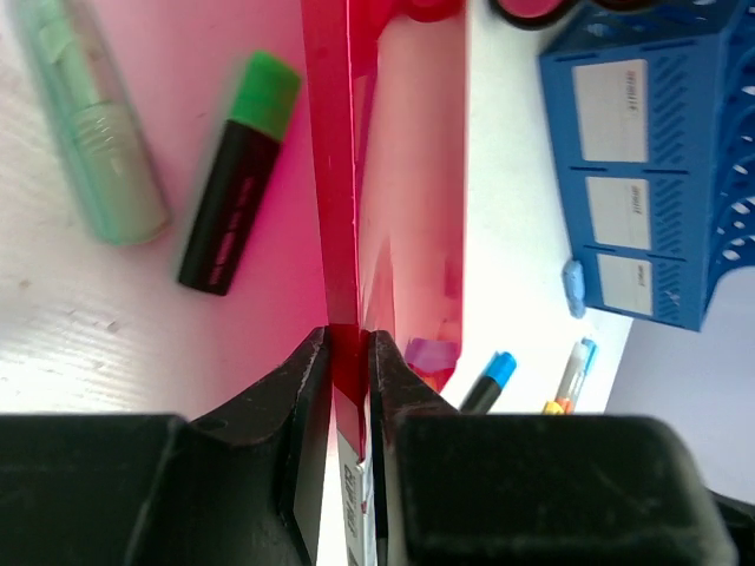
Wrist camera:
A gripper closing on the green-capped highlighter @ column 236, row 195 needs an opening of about 24 millimeters.
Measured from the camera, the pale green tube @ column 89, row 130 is 156 millimeters away.
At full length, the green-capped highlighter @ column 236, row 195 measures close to 106 millimeters.
